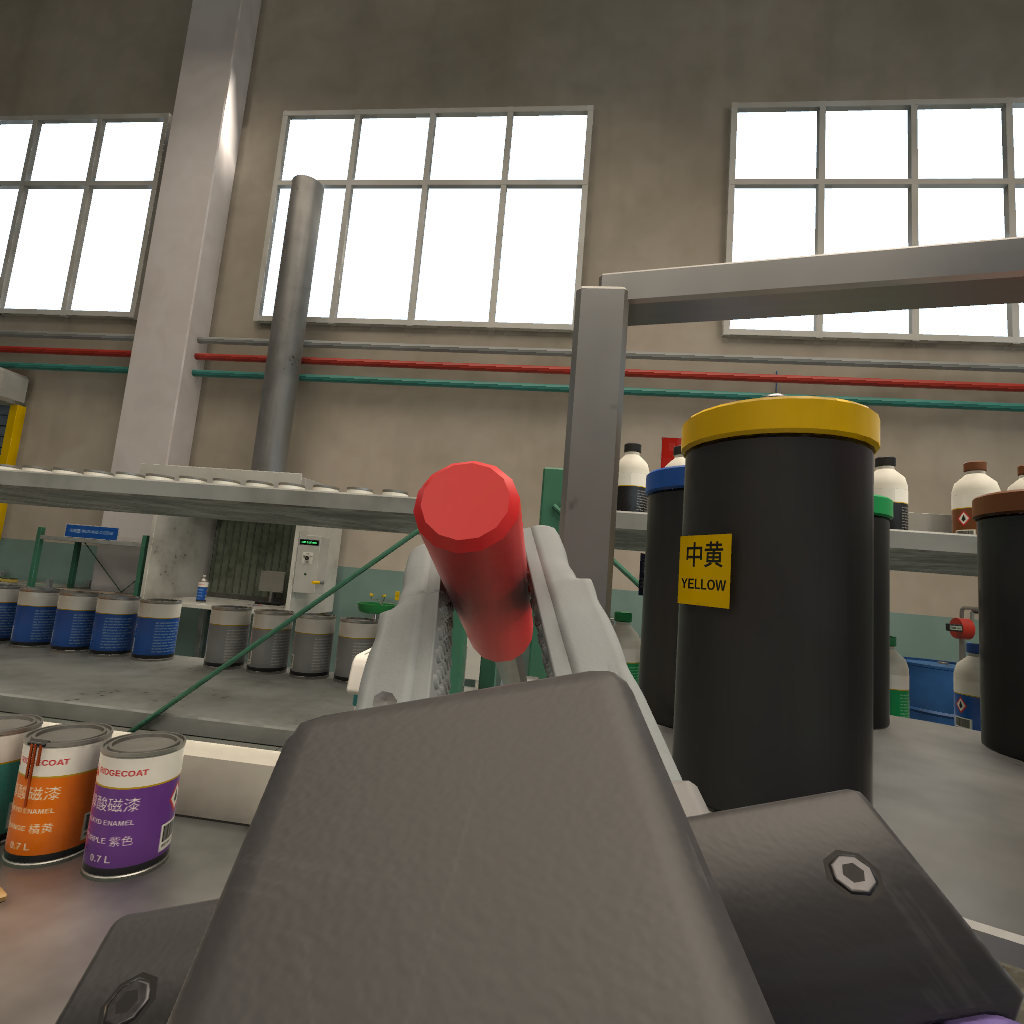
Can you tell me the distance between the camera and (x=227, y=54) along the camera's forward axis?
490.0cm

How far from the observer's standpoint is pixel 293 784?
0.136 ft

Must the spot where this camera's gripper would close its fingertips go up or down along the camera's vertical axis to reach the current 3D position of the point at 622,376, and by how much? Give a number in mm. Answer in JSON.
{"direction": "up", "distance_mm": 89}

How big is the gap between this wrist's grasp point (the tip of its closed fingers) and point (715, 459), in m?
0.194

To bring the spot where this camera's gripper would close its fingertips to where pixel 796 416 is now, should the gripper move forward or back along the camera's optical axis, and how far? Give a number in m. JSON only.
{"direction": "forward", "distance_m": 0.116}

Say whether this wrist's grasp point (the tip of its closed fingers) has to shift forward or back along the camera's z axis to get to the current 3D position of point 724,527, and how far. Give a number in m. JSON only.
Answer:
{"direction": "forward", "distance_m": 0.131}

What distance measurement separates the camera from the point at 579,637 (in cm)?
10.7

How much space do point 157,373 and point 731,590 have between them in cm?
541.8

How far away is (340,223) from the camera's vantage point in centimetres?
484.5

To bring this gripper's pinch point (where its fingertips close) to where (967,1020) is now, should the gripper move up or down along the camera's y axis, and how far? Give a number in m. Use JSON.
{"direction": "down", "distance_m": 0.023}

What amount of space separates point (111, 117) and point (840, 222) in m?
6.720

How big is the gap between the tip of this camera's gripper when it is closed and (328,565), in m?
4.348

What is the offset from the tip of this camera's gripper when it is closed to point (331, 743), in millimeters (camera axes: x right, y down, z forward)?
(-7, 5, -123)

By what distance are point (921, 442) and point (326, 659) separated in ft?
15.158

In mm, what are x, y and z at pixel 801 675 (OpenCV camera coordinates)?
(145, 82, 270)

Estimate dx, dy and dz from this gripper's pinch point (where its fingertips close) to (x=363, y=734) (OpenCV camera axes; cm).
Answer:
(-0.5, 0.4, -12.2)

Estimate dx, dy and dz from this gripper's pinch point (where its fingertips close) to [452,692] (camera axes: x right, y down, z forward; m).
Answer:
(-0.081, 0.255, 0.637)

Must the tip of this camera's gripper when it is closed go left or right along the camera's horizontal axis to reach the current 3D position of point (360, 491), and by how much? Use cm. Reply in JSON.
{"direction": "left", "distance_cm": 33.9}

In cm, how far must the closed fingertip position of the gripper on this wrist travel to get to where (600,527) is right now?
13.1

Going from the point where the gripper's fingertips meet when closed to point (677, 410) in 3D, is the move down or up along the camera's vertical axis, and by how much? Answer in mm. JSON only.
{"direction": "up", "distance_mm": 825}
